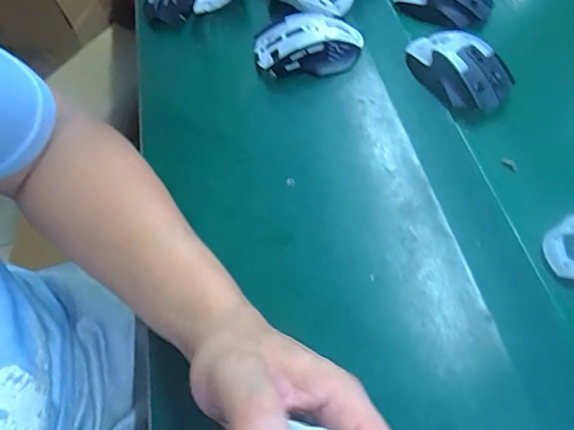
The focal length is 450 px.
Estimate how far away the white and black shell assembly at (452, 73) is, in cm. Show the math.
Opposite edges: (419, 37), (497, 111)
Physical size ≈ 10.9 cm
Size in the image = √((497 − 419)² + (111 − 37)²) = 108 px
Distance = focal length × physical size ÷ size in the image = 450 × 10.9 ÷ 108 = 45.4 cm
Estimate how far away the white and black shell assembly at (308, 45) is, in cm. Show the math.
Opposite edges: (253, 45), (364, 45)
Physical size ≈ 11.9 cm
Size in the image = 364 − 253 = 111 px
Distance = focal length × physical size ÷ size in the image = 450 × 11.9 ÷ 111 = 48.2 cm
